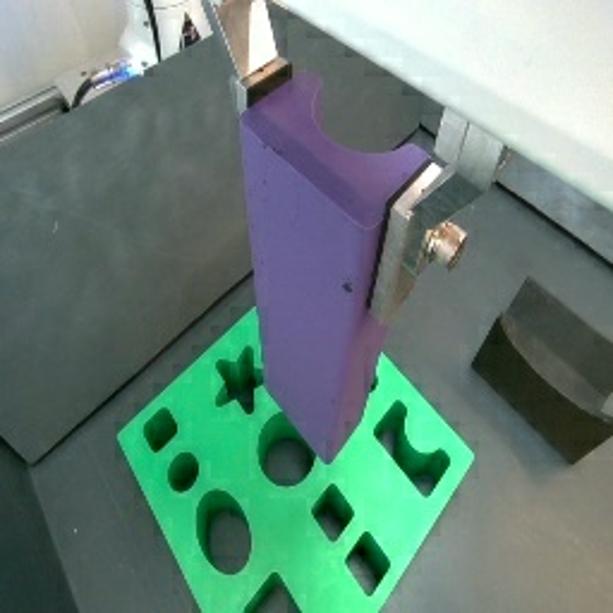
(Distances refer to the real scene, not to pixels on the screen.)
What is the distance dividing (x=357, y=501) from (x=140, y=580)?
0.201 meters

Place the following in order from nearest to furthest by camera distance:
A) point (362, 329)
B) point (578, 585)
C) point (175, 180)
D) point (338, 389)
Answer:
point (362, 329) < point (338, 389) < point (578, 585) < point (175, 180)

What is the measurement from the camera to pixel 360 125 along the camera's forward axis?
1.837 feet

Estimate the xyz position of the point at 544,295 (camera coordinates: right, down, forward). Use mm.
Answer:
(283, -12, 428)

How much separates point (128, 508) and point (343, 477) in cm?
20.8

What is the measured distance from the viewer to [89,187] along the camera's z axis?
1.252 ft

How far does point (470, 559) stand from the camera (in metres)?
0.338

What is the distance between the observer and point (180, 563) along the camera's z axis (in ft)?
0.957

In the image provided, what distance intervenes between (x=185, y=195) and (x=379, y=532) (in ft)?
1.095

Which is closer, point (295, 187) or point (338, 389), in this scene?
point (295, 187)

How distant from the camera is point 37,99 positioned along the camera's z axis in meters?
0.720

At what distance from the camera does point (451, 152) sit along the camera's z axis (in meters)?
0.095

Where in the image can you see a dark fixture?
[549,367]

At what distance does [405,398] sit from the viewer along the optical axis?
1.163 feet

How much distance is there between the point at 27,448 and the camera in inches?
14.37

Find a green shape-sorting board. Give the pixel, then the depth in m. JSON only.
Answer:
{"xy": [286, 492], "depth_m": 0.317}

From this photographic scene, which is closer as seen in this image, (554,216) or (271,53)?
(271,53)

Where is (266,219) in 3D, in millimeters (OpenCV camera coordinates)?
(-13, -27, 150)

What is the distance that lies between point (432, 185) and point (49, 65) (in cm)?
89.9

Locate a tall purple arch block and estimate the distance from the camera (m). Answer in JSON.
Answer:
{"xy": [312, 266], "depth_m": 0.141}
